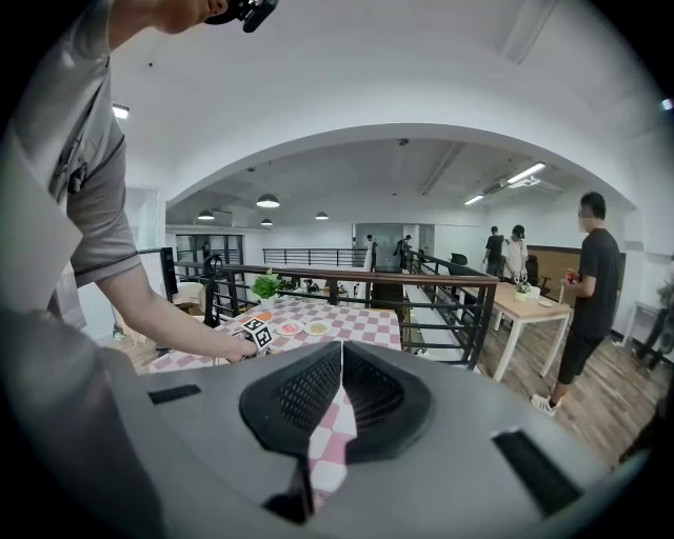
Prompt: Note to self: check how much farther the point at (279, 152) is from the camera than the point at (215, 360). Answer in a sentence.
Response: The depth of the point at (279, 152) exceeds that of the point at (215, 360) by 80 centimeters.

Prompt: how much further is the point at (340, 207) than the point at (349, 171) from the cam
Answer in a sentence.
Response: Behind the point at (349, 171), at a greater camera distance, sits the point at (340, 207), by 219 centimeters.

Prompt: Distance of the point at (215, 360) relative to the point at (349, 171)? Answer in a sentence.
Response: From the point at (349, 171) to the point at (215, 360) it is 518 centimeters.

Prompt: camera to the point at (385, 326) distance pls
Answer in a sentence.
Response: Along the camera's viewing axis, the point at (385, 326) is 88 centimeters out.

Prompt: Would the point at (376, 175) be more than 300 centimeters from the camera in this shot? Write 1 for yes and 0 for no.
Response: 1

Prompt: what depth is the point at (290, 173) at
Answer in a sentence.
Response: The image puts the point at (290, 173) at a depth of 439 centimeters.

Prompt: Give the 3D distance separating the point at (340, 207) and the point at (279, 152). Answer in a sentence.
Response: As the crow flies, the point at (340, 207) to the point at (279, 152) is 551 centimeters.

